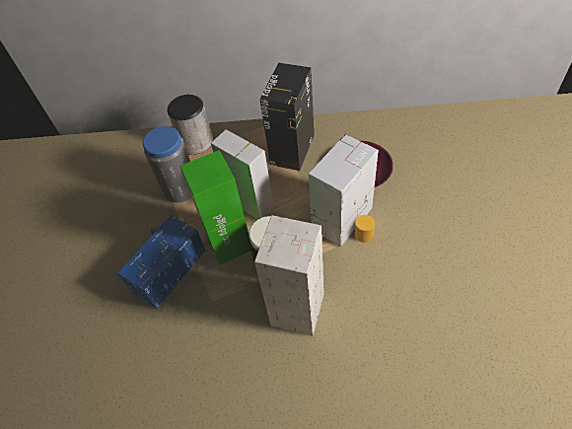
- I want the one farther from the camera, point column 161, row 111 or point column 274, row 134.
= point column 161, row 111
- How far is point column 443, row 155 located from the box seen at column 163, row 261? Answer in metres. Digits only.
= 0.584
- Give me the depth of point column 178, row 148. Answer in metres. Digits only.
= 0.880
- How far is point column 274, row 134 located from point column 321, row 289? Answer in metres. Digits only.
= 0.311
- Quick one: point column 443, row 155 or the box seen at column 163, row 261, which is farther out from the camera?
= point column 443, row 155
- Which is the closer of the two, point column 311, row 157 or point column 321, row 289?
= point column 321, row 289
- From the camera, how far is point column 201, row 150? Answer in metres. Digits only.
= 1.046
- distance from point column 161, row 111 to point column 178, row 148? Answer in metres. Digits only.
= 0.614
